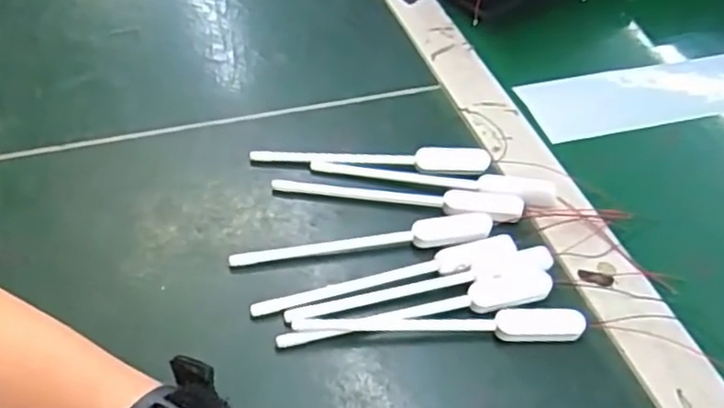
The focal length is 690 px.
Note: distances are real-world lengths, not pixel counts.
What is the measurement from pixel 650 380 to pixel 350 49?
30.3 cm

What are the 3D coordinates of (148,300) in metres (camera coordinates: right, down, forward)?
(-0.113, 0.051, 0.359)

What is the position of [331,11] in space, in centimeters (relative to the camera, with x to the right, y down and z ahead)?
(-2.4, -15.1, 54.5)

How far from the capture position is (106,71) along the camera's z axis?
0.470 meters

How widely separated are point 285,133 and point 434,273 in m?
0.138

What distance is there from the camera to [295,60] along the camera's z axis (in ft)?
1.631

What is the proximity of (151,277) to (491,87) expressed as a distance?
0.873 ft

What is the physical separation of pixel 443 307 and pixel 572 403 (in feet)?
0.247

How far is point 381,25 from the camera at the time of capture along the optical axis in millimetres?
537

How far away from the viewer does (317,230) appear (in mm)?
387

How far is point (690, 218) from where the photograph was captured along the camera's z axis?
41.3cm

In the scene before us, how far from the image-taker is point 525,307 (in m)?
0.355

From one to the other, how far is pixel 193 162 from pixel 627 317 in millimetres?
263

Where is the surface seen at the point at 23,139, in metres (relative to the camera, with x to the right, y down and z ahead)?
(-0.211, -0.040, 0.423)

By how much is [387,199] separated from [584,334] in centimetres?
13.0

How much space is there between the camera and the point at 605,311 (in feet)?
1.197

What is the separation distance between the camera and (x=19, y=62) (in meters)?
0.470

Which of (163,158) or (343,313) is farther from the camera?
(163,158)

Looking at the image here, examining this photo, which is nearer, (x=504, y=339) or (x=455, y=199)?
(x=504, y=339)

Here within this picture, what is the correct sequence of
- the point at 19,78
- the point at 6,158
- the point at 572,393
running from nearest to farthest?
the point at 572,393 < the point at 6,158 < the point at 19,78

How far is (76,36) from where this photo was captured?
19.75 inches

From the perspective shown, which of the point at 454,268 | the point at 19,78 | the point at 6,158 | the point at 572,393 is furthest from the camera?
the point at 19,78
